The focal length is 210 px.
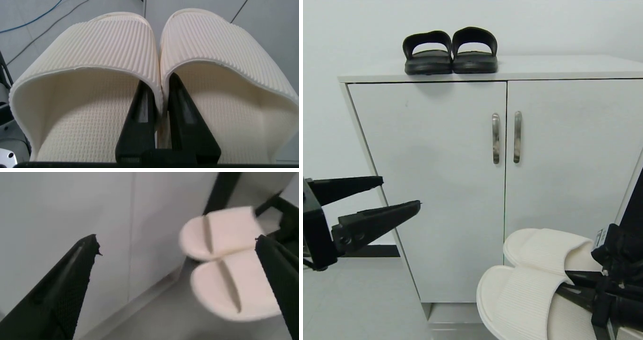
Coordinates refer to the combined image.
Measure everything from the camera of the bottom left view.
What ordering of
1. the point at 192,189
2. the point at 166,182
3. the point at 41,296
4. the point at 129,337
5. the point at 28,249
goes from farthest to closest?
the point at 129,337
the point at 192,189
the point at 166,182
the point at 28,249
the point at 41,296

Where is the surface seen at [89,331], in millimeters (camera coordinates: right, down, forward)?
(-157, 196, 559)

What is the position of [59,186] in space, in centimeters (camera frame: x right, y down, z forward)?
(-11.9, -9.2, 28.2)

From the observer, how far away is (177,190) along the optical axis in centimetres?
49.3

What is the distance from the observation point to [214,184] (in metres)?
0.573

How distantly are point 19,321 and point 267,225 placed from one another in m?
1.469

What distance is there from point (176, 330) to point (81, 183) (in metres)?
0.747

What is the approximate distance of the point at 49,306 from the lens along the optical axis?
79mm

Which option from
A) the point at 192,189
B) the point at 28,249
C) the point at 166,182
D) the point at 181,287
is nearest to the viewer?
the point at 28,249

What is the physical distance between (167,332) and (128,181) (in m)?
0.687

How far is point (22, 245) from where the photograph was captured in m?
0.287

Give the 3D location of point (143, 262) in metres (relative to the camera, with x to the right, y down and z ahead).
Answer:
(-0.016, 0.017, 0.551)

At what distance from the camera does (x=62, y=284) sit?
0.089 meters

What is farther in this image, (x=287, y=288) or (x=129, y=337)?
(x=129, y=337)

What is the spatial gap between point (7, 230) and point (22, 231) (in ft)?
0.057

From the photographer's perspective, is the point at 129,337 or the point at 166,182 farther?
the point at 129,337

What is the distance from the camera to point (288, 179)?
46.71 inches

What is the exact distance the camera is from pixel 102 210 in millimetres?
357

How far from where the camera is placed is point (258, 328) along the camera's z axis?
3.049 feet

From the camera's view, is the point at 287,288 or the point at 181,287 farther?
the point at 181,287

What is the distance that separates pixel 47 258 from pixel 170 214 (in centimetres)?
30.6

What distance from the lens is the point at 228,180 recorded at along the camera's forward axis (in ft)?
1.782

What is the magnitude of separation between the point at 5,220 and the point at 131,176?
0.665ft
